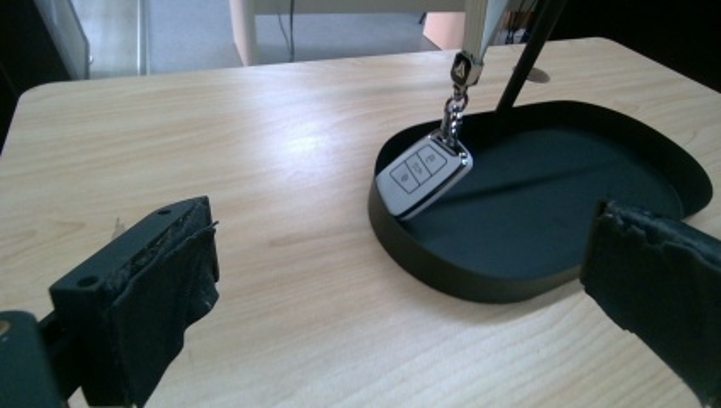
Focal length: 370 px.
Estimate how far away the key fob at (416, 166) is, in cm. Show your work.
Actual span ~ 3.9 cm
Edges: (404, 151), (440, 195)
Apparent span = sqrt((440 - 404)**2 + (195 - 151)**2) = 57 px
Distance = focal length * actual span / apparent span = 370 * 3.9 / 57 = 25.3 cm
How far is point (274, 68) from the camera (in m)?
0.406
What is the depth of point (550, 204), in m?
0.296
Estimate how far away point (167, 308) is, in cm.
6.9
